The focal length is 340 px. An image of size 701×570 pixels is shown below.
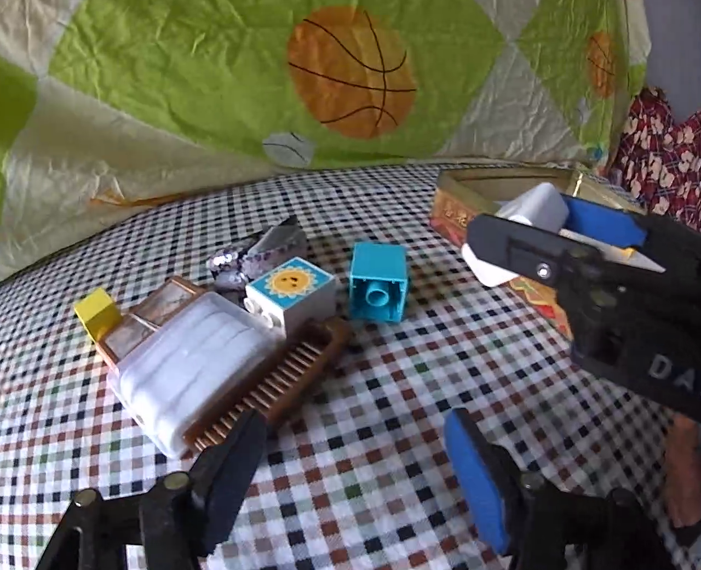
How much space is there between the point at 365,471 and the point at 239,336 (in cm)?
8.6

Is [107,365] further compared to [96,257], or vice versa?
[96,257]

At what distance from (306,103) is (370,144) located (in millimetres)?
98

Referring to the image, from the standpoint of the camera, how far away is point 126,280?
22.9 centimetres

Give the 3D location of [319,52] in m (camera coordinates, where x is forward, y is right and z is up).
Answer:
(0.278, -0.031, 0.235)

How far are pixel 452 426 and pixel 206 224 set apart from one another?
0.280 metres

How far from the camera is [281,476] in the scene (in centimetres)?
12.2

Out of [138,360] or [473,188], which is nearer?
[138,360]

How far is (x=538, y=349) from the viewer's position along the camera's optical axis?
183mm

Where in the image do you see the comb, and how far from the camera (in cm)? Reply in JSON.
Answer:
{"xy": [277, 386], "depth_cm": 14.5}

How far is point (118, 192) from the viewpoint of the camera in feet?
0.921

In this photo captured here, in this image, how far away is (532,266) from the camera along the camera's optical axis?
9.8cm

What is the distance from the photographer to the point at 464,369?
6.71 inches

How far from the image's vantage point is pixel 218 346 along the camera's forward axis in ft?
0.491

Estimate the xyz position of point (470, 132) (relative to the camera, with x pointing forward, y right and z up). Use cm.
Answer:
(42.0, 16.7, 22.1)

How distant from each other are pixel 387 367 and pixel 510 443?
0.245ft

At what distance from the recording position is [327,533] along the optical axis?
10.3 centimetres

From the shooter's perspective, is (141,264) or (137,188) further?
(137,188)
